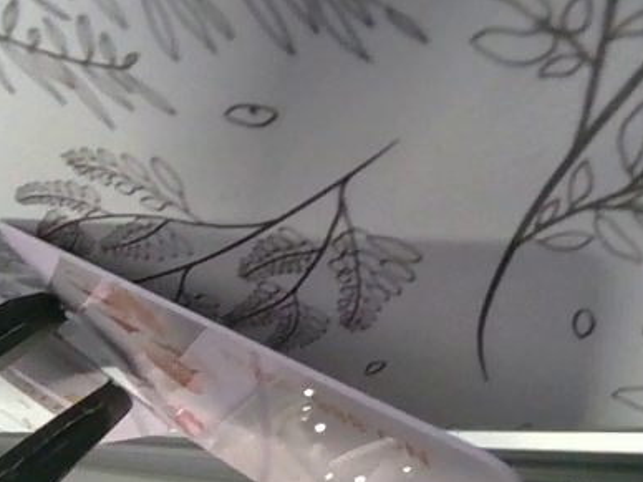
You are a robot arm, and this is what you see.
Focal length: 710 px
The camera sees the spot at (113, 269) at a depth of 4 in.
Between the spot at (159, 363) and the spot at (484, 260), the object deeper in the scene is the spot at (159, 363).
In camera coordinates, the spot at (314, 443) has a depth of 4 in.
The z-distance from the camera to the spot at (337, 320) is 3 in.
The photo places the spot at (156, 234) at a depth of 3 in.
